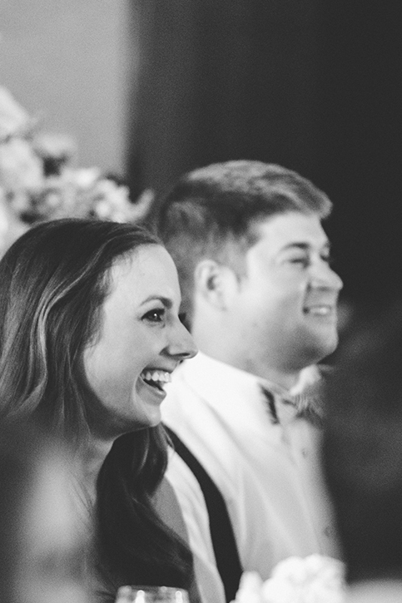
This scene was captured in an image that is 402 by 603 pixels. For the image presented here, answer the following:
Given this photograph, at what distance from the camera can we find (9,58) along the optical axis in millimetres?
8856

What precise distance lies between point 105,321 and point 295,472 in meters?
1.25

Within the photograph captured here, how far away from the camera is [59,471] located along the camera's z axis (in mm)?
2432

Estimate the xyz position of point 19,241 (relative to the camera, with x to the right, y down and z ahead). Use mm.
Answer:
(-269, -89, 5427)

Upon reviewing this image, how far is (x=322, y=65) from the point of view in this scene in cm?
999

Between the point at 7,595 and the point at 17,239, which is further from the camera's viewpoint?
the point at 17,239

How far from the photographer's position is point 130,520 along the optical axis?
551cm

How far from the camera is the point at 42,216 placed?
7294 millimetres

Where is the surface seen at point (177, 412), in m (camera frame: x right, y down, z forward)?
(-0.04, 0.20, 6.66)

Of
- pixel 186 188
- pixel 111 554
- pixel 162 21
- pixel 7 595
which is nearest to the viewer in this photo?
pixel 7 595

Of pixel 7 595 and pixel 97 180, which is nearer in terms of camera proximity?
pixel 7 595

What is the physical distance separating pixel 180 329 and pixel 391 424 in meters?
3.10

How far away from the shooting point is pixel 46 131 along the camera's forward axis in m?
8.97

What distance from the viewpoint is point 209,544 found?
20.0 ft

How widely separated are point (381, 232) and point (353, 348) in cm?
730

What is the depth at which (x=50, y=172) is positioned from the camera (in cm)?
751

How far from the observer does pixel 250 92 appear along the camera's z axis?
9.80 metres

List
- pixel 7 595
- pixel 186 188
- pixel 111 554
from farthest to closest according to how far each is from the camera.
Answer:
pixel 186 188 > pixel 111 554 > pixel 7 595

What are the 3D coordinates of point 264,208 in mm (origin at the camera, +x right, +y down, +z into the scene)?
(121, -178, 7018)

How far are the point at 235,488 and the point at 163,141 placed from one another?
10.4 ft

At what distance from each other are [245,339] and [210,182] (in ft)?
1.28

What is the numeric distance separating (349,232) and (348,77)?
43 centimetres

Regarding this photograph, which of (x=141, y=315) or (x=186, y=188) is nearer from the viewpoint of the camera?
(x=141, y=315)
